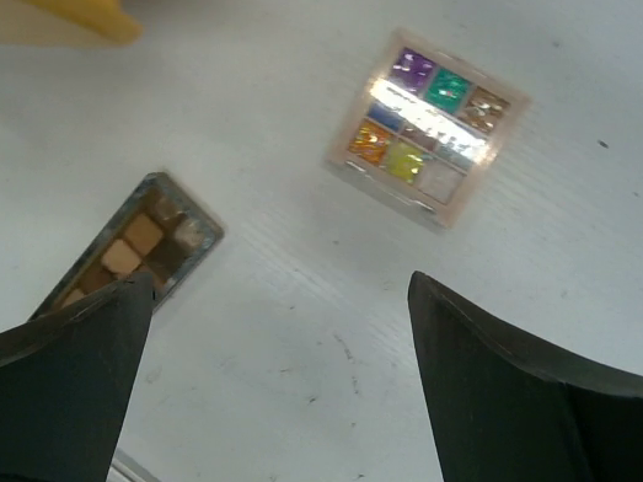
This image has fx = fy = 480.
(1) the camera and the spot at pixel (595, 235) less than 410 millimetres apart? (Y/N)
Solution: Y
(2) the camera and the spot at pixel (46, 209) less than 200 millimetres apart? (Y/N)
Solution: N
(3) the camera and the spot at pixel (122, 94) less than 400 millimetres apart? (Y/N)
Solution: Y
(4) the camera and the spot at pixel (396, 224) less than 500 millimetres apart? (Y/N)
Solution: Y
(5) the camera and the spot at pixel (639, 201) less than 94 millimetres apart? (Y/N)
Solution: N
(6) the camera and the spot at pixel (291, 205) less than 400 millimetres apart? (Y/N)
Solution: Y
